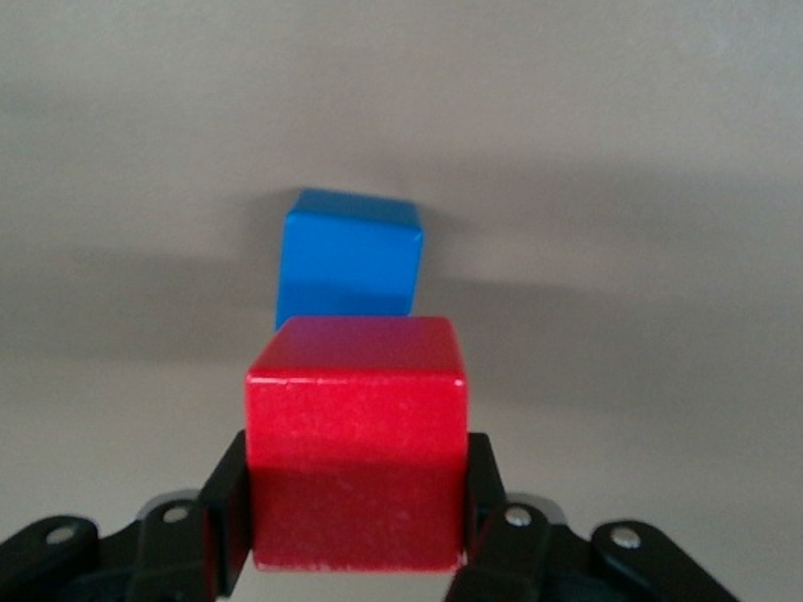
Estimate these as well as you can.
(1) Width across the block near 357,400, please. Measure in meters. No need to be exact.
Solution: 0.05m
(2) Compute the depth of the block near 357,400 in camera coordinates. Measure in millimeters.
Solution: 134mm
